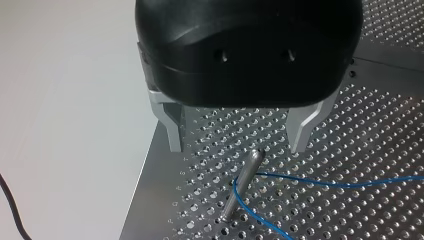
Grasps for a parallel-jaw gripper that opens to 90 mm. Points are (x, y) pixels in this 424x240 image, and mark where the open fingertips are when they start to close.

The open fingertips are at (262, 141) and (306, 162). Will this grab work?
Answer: No

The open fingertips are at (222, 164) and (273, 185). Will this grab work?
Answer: Yes

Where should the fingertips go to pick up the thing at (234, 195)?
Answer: [[242, 145], [261, 196]]

